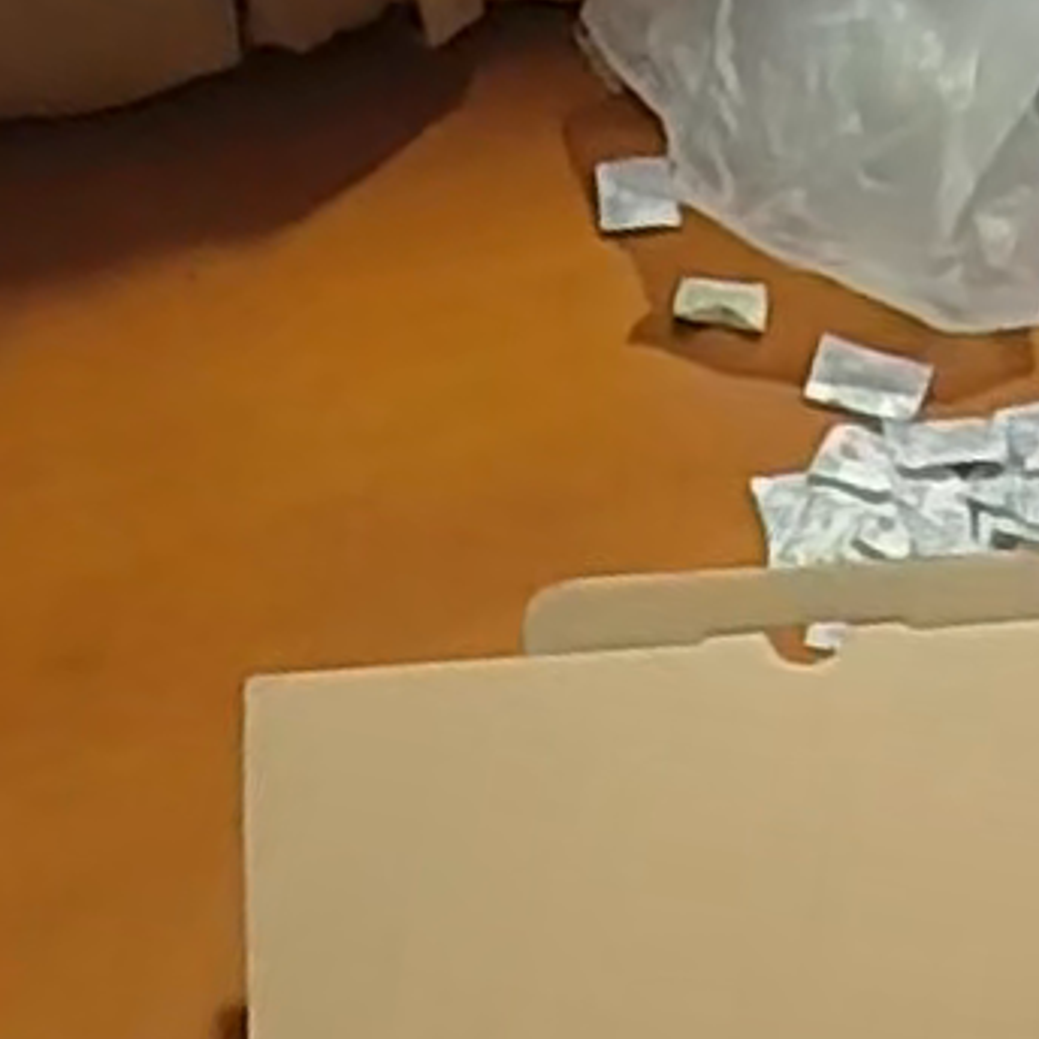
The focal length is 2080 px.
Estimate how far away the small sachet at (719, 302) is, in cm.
76.8
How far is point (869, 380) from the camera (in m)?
0.749
